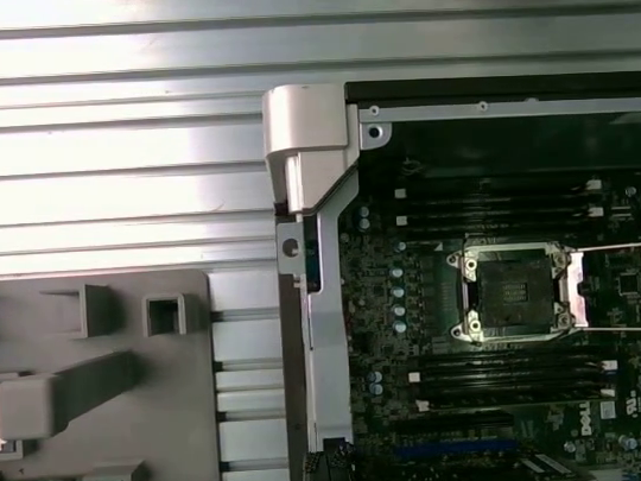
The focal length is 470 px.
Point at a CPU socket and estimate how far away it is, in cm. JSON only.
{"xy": [513, 303], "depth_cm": 35.9}
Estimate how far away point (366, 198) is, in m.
0.360
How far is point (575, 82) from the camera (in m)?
0.213
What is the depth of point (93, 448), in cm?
36.6
